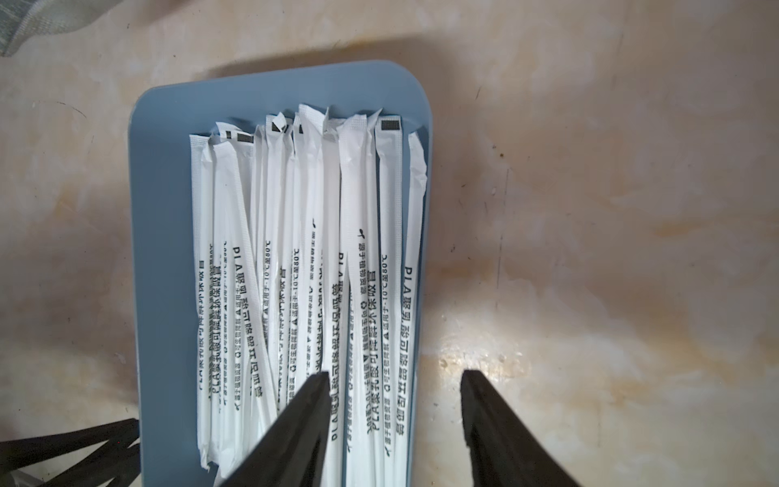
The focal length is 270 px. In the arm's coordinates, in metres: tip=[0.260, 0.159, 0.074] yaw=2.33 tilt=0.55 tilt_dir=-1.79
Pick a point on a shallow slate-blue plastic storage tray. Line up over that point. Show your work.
Shallow slate-blue plastic storage tray: at (177, 110)
Going straight down, the gripper lands at: (430, 331)
Error right in the picture ≈ -0.155 m
Error up in the picture ≈ 0.125 m
Picture right, in the arm's axes = (cos(yaw), sin(yaw)) = (cos(2.33), sin(2.33)) = (-0.688, 0.725)
Picture up, in the arm's axes = (-sin(yaw), cos(yaw)) = (-0.725, -0.688)
Move = error right · picture right + error up · picture up = -0.155 · (-0.688, 0.725) + 0.125 · (-0.725, -0.688) = (0.016, -0.198) m
New position = tip + move = (0.260, 0.159) + (0.016, -0.198) = (0.276, -0.039) m
Length of the move = √(0.016² + (-0.198)²) = 0.199 m
Lined up already (within 0.02 m)? 0.199 ≥ 0.02, so no
